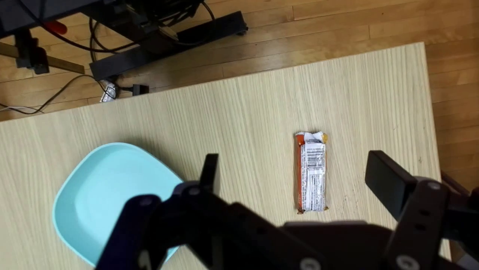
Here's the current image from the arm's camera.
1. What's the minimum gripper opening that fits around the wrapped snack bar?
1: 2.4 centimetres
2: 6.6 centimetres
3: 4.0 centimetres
3
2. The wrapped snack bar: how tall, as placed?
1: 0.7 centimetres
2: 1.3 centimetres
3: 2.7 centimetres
3
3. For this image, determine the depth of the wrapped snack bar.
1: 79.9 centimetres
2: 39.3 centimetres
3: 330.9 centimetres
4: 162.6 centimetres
2
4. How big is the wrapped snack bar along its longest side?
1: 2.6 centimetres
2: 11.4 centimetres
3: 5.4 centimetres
2
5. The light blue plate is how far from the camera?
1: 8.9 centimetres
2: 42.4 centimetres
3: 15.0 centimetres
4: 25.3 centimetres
2
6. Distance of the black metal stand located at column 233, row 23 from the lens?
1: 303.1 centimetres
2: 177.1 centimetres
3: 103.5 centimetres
3
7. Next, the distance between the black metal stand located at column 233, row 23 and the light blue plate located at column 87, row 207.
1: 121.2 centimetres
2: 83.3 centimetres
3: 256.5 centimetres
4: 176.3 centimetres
2
